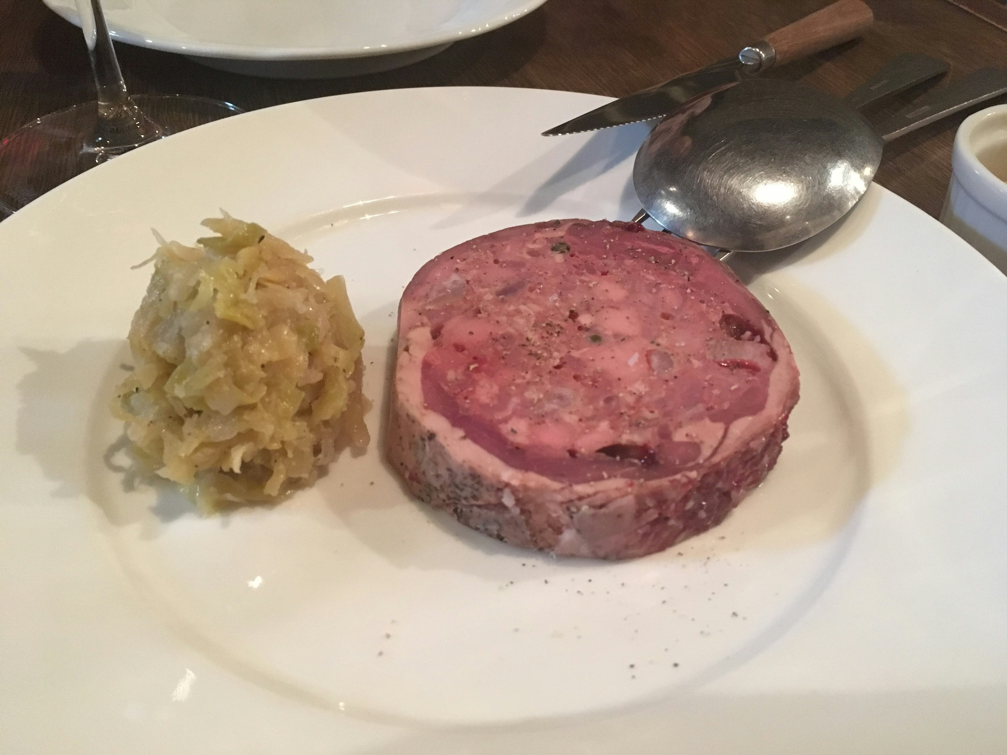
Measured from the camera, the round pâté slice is 11 inches away.
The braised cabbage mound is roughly 3 inches across.
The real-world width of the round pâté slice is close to 4 inches.
